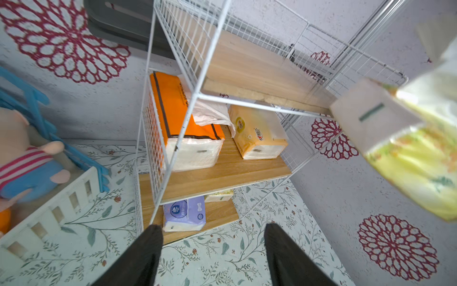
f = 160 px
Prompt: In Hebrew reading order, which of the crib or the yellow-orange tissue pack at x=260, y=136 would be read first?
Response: The yellow-orange tissue pack.

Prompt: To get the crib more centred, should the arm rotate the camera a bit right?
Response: No.

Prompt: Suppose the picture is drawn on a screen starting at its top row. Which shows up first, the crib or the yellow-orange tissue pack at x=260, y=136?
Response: The yellow-orange tissue pack.

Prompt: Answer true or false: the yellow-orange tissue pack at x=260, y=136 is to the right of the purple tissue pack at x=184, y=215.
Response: True.

